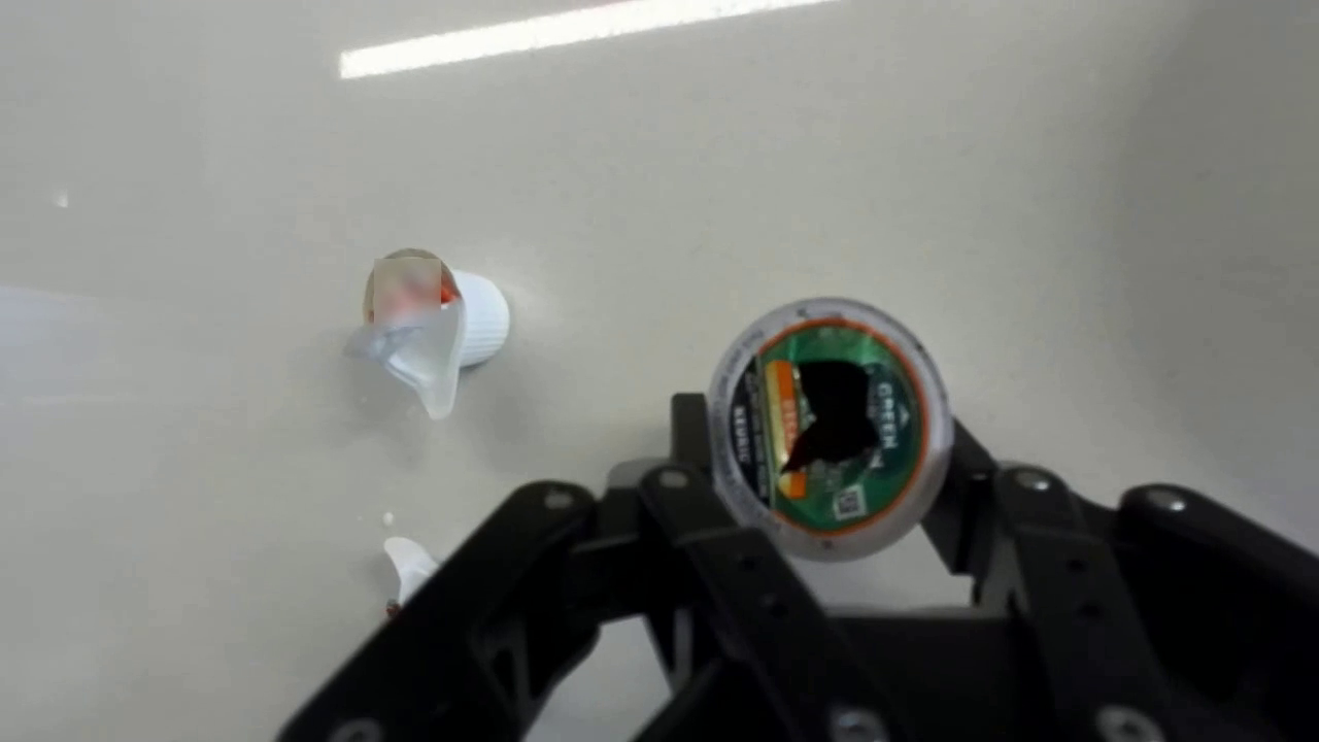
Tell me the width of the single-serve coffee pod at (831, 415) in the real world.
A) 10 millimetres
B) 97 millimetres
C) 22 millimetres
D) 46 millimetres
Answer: D
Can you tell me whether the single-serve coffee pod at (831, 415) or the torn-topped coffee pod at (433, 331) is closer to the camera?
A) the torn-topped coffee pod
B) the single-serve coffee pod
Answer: B
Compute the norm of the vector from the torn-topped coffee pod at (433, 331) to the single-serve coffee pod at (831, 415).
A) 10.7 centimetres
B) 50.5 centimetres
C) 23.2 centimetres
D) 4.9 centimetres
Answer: A
